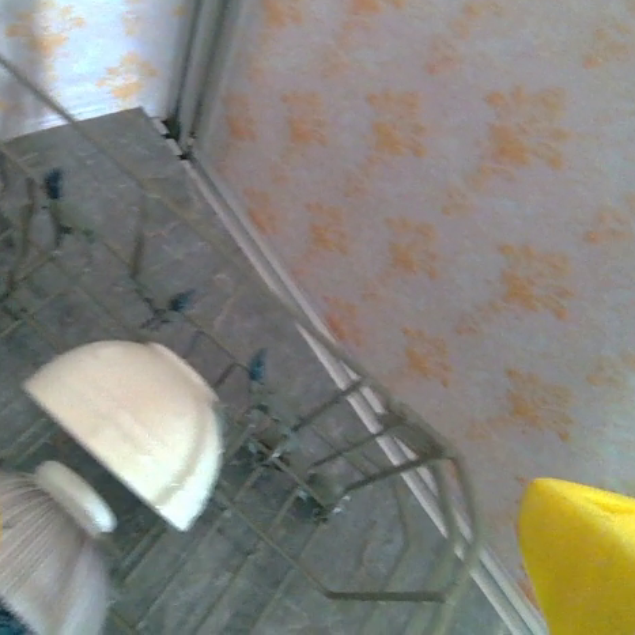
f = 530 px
### Sanity check: how long is the plain cream bowl seen at (x=138, y=423) really?
about 3.9 inches

### What is the distance between the camera and the plain cream bowl seen at (x=138, y=423)?
about 9.6 inches

